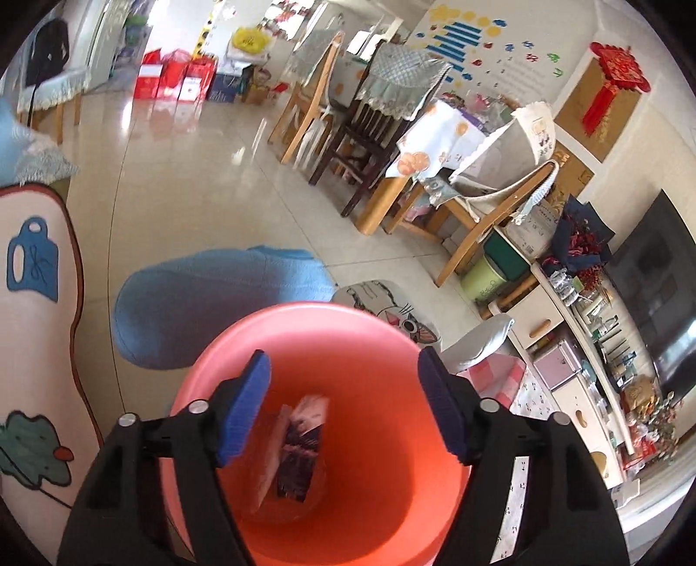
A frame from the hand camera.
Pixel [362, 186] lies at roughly 127.5 centimeters from the camera.
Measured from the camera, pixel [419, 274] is 138.1 centimeters away.
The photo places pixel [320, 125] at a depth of 147.4 centimeters.
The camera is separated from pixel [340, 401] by 25.4 centimeters.
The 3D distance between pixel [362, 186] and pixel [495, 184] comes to 66.0 centimeters.
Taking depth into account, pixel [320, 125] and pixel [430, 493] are 177.9 centimeters apart.
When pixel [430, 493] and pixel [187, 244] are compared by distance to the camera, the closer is pixel [430, 493].
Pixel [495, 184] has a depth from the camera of 104.1 centimeters.
